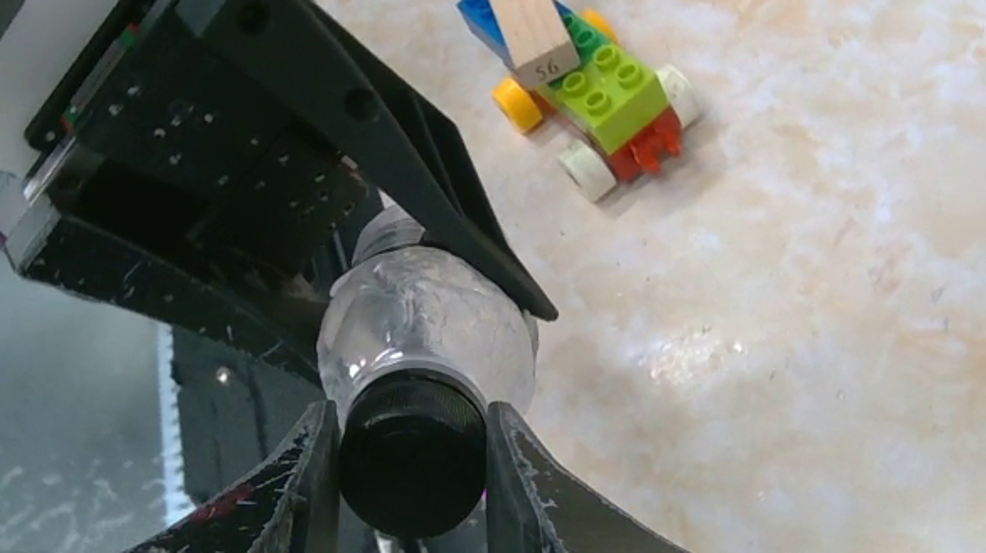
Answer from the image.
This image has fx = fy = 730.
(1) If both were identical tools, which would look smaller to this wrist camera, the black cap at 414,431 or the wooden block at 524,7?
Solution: The wooden block.
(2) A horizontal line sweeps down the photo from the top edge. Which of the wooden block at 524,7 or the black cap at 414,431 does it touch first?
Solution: The wooden block.
